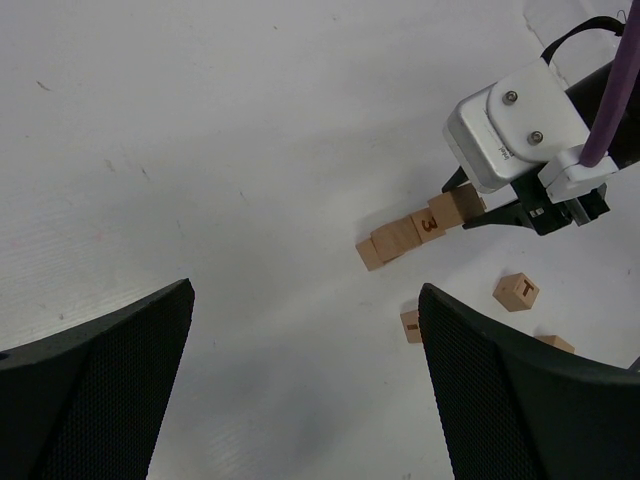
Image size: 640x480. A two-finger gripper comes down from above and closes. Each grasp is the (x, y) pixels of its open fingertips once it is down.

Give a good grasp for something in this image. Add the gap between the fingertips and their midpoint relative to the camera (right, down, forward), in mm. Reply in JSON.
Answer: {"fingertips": [[497, 258], [525, 328]], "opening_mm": 84, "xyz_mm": [220, 58, 445]}

